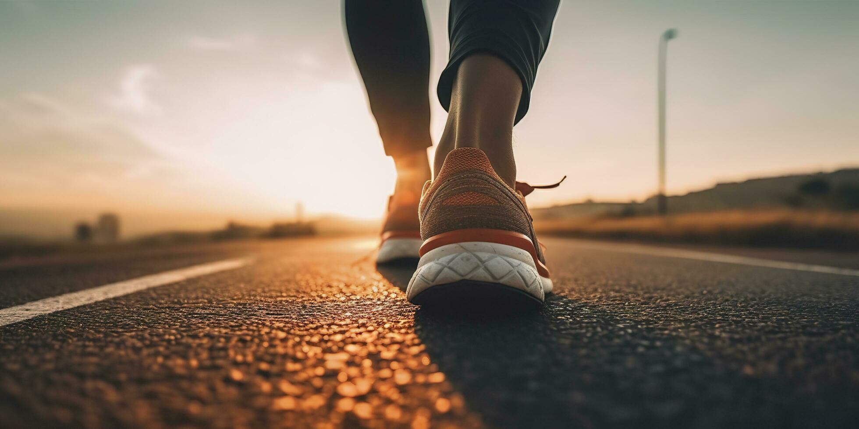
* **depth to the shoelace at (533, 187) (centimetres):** 48
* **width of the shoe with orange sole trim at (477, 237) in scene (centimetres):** 11
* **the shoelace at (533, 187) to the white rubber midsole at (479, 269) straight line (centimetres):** 15
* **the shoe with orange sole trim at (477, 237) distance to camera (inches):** 15
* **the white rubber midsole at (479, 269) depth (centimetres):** 34
